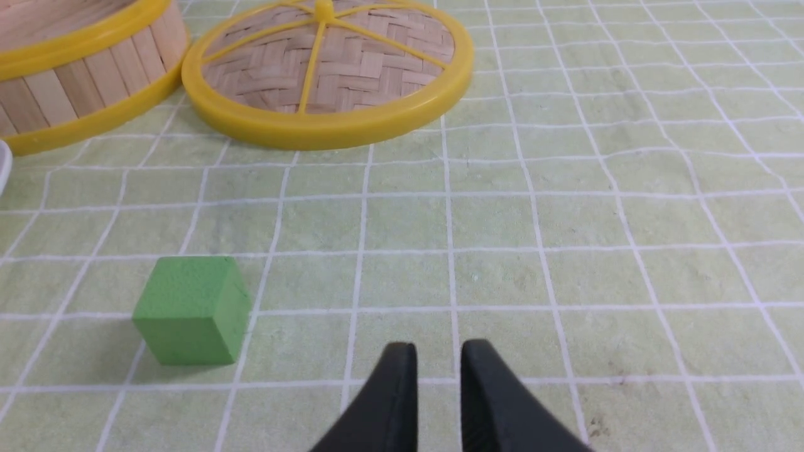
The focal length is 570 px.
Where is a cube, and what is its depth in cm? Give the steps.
Location: (189, 307)
Opposite edges: (134, 311), (250, 311)
Size in pixels = 250 - 134 = 116 px
Actual size: about 5.2 cm
Distance from the camera = focal length * actual size / size in pixels = 570 * 5.2 / 116 = 25.6 cm
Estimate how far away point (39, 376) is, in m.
0.258
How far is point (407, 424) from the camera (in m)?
0.089
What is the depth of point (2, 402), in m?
0.249
